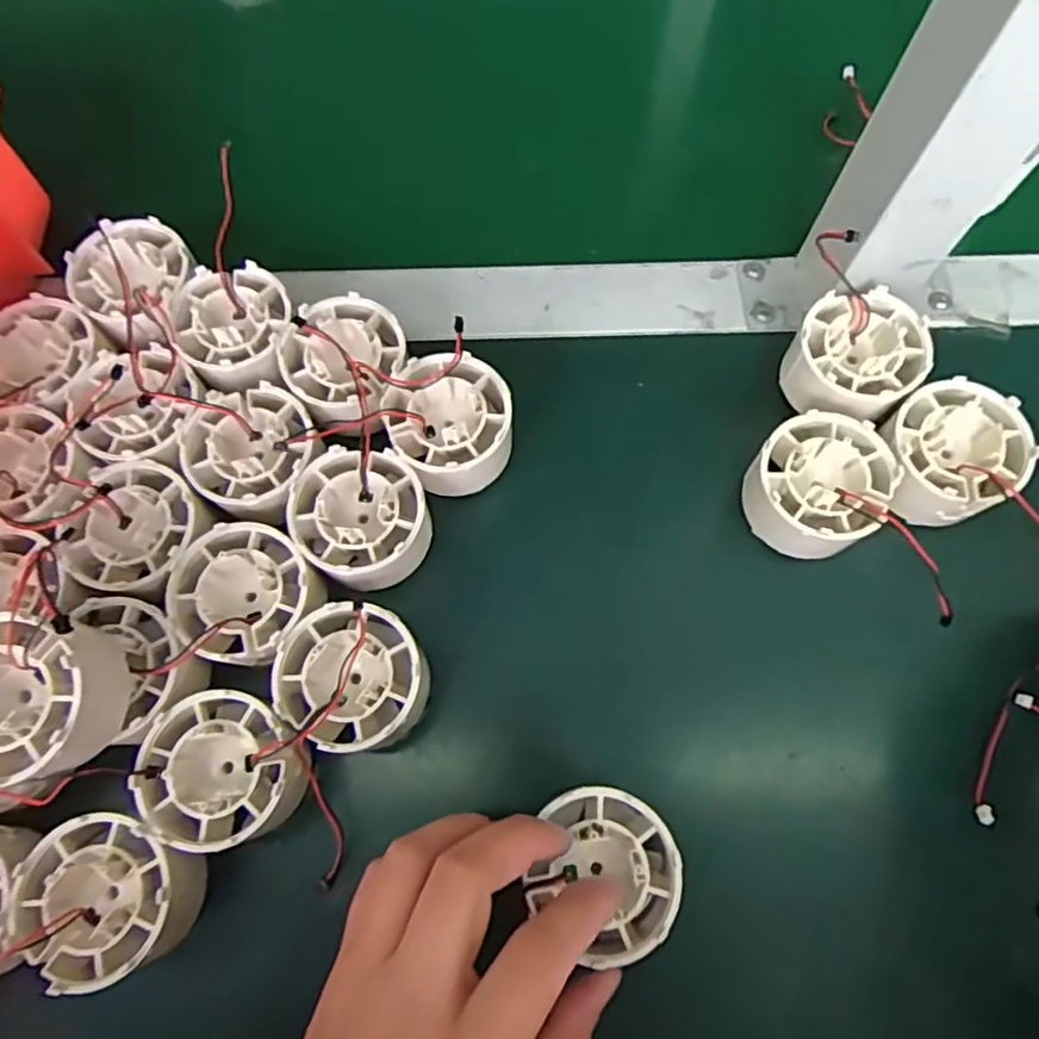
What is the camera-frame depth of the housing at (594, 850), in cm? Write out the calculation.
Opposite edges: (602, 786), (602, 971)
True size across the line of sight ≈ 6.2 cm
Size in the image = 971 − 786 = 185 px
Focal length ≈ 720 px
Depth = focal length × true size / size in the image = 720 × 6.2 / 185 = 24.1 cm
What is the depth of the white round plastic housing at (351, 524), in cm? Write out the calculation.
Opposite edges: (285, 518), (431, 518)
True size across the line of sight ≈ 5.9 cm
Size in the image = 431 − 285 = 146 px
Depth = focal length × true size / size in the image = 720 × 5.9 / 146 = 29.1 cm
